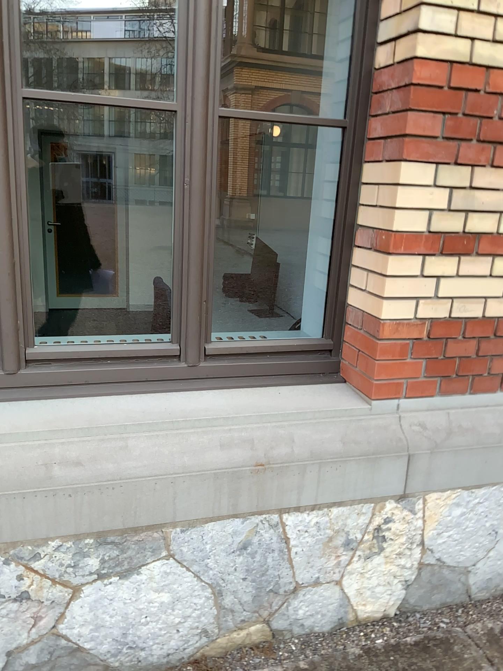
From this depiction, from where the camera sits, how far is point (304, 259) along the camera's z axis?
138 inches

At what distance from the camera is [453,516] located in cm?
199

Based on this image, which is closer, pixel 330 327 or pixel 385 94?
pixel 385 94

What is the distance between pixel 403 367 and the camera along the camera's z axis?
1.88 m

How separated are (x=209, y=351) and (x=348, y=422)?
53 centimetres

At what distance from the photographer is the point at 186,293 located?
182 cm

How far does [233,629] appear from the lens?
187cm

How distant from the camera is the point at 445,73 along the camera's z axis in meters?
1.64

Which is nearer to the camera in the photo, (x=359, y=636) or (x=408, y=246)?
(x=408, y=246)

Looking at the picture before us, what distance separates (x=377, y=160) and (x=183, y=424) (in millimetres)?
1039

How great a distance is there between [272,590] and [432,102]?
5.37 ft

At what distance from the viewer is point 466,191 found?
5.73ft

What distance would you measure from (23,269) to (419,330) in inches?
50.7

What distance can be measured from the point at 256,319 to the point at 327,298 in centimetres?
173

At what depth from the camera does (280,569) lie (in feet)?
6.04

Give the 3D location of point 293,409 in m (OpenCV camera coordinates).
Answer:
(0.14, 0.27, 1.83)

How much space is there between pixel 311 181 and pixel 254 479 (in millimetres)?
2225

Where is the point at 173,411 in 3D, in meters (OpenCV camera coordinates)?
(-0.24, 0.26, 1.71)

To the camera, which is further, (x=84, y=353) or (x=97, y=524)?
(x=84, y=353)

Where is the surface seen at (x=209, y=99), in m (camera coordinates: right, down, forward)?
(-0.13, -0.70, 1.70)

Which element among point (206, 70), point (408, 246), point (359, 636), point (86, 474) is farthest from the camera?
point (359, 636)

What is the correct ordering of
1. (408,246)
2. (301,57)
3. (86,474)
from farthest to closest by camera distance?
1. (301,57)
2. (408,246)
3. (86,474)

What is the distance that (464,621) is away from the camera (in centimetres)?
203
